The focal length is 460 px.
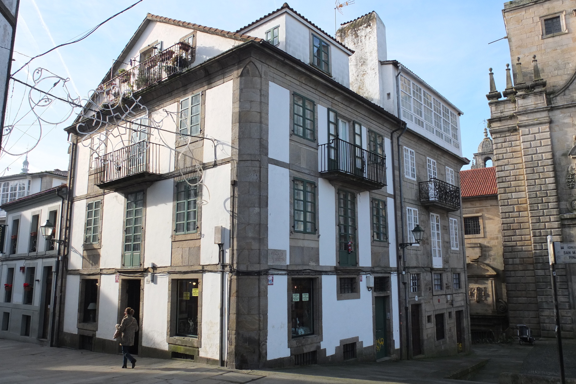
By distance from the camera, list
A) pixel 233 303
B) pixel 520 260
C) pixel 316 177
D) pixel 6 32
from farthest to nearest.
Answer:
pixel 520 260 > pixel 316 177 > pixel 233 303 > pixel 6 32

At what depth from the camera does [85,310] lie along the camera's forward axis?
17.0 meters

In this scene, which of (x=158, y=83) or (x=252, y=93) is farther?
(x=158, y=83)

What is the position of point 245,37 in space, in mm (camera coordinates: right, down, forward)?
(-1194, -4365, 12891)

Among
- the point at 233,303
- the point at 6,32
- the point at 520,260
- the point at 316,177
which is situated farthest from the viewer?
the point at 520,260

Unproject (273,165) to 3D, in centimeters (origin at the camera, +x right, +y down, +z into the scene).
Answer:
(-39, -74, 1267)

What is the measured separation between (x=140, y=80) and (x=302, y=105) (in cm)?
603

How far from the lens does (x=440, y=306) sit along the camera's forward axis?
68.2 feet

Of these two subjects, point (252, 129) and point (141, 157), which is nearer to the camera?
point (252, 129)

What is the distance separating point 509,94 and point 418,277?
1299 centimetres

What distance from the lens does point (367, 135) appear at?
17031mm

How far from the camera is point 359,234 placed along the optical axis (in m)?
15.7

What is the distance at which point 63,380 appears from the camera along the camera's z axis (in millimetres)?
10672

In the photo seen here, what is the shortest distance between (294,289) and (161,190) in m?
5.25

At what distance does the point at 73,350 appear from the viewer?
1652 cm

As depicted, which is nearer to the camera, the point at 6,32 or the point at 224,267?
the point at 6,32

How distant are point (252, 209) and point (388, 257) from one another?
734cm

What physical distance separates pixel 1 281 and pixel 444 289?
72.4 ft

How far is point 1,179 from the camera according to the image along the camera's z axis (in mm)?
30672

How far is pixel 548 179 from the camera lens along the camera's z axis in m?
23.0

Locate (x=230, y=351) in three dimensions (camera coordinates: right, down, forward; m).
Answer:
(-1.42, 3.96, 11.34)

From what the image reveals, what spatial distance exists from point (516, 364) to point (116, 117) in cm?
1856

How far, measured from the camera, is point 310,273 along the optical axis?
13.3 m
